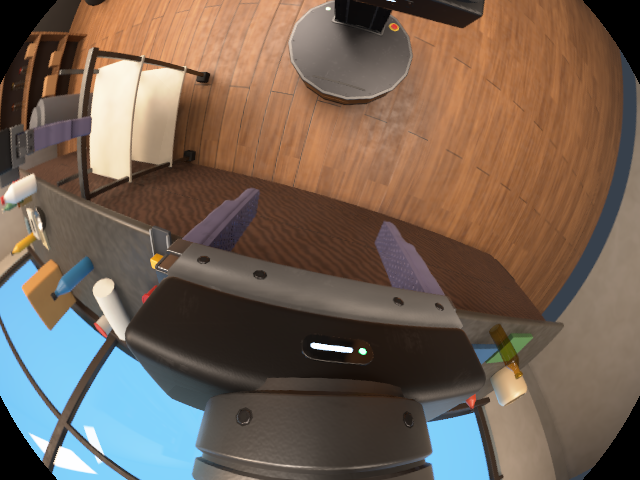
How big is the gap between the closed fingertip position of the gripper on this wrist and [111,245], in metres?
0.763

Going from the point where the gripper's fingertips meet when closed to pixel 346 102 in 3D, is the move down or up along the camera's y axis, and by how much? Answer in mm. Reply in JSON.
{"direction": "up", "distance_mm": 666}

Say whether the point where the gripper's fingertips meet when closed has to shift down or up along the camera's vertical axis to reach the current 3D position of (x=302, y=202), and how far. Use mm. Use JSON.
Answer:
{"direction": "up", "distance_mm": 176}

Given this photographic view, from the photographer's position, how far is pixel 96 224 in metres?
0.444

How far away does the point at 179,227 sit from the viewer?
2.013 feet

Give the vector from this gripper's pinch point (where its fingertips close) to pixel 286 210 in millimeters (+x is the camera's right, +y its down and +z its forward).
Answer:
(-152, -114, 775)

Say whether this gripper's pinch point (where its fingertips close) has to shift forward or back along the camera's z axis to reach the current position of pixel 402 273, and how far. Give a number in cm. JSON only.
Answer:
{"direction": "back", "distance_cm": 5.2}

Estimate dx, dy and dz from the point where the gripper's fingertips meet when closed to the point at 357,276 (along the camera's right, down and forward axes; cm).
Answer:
(12.0, 13.7, 48.8)

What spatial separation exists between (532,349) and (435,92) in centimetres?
162.0

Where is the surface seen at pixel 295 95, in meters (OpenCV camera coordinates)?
(-0.140, -0.826, 1.029)

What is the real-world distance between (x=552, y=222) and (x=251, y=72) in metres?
2.836

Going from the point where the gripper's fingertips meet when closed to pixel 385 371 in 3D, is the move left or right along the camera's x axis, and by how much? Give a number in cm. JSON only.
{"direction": "right", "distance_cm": 1.7}

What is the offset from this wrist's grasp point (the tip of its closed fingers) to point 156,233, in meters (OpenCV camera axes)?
(-0.406, 0.004, 0.240)

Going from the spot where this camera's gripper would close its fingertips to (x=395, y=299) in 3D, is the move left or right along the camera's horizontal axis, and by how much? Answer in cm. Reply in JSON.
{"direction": "right", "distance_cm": 2.8}

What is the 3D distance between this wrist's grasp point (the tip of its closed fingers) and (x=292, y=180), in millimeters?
1162

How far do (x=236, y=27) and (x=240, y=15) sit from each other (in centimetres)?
10.0

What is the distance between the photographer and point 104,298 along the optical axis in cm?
49.6

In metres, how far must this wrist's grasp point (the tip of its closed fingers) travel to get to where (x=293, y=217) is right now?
0.744

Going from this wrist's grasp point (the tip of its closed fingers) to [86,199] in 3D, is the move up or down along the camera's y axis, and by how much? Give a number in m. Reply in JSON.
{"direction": "up", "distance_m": 0.138}

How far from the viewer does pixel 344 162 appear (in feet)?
3.962
